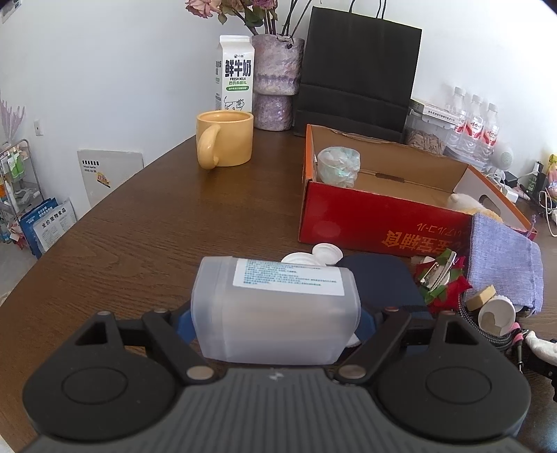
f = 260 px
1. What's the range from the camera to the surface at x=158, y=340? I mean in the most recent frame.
2.8 inches
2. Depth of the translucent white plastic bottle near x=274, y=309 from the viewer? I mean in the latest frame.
4.3 inches
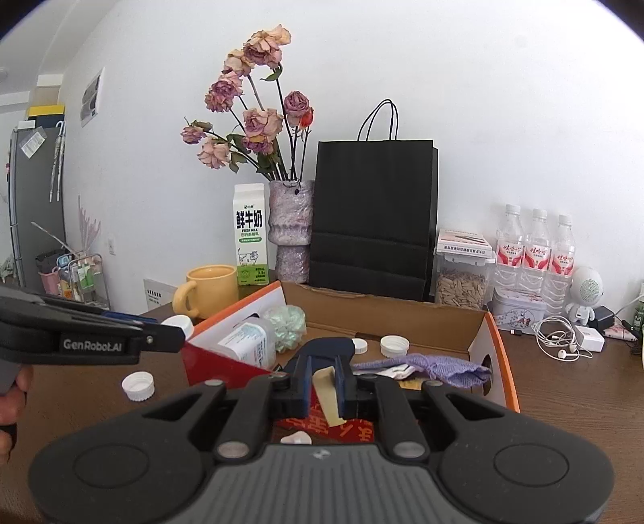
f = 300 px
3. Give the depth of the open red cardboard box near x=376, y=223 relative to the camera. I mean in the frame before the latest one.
9.5 inches
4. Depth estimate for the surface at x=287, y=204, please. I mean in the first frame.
13.1 inches
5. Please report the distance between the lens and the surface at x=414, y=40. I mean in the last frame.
19.6 inches
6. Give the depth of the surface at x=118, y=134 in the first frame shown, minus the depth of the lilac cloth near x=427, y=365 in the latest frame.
21.7 inches
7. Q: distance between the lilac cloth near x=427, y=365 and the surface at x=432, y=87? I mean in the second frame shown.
23.9 inches
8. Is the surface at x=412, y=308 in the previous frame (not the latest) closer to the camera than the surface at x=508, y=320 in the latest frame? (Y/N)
Y
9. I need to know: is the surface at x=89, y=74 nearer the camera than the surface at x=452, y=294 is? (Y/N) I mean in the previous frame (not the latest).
N
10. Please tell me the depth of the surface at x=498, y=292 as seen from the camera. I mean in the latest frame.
19.5 inches
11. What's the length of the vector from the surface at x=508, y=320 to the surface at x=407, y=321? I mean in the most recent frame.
8.6 inches
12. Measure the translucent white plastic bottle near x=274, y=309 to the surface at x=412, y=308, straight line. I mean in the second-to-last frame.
4.9 inches
